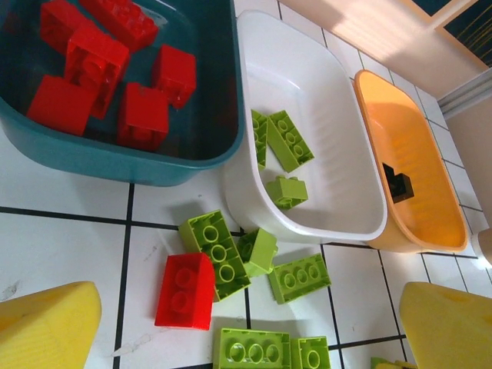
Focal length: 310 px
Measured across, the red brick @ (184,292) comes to 3.7 centimeters.
